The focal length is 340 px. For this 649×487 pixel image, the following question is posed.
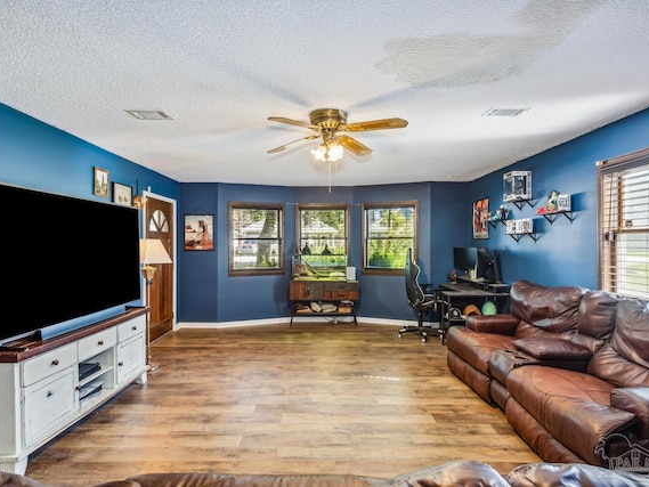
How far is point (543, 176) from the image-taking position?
3.82m

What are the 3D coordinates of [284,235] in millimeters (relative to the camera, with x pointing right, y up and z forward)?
(-712, 141, 6013)

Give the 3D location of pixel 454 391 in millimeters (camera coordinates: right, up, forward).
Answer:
(1211, -1386, 3216)

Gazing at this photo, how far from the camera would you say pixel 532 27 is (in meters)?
1.65

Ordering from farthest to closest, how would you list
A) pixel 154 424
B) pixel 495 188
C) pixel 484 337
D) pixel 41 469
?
pixel 495 188
pixel 484 337
pixel 154 424
pixel 41 469

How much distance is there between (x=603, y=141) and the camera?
3.03m

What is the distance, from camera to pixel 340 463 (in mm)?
2157

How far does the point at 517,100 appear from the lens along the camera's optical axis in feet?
8.27

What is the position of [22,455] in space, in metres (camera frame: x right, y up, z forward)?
(-1.82, -1.28, 2.01)

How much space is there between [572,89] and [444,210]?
11.3ft

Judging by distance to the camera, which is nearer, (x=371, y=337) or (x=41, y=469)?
(x=41, y=469)

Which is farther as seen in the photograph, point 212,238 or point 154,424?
point 212,238

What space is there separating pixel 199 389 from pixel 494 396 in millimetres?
2627

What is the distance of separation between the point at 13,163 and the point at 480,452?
3.93 meters

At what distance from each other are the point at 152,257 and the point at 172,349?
59.2 inches

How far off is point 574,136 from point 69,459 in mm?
4875

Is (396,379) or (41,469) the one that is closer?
(41,469)

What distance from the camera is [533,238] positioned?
13.2 feet

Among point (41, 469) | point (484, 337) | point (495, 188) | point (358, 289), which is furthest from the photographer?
point (358, 289)

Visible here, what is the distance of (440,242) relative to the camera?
18.7ft

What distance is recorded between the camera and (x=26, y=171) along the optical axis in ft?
8.65

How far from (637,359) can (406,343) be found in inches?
105

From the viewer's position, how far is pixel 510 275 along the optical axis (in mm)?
4545
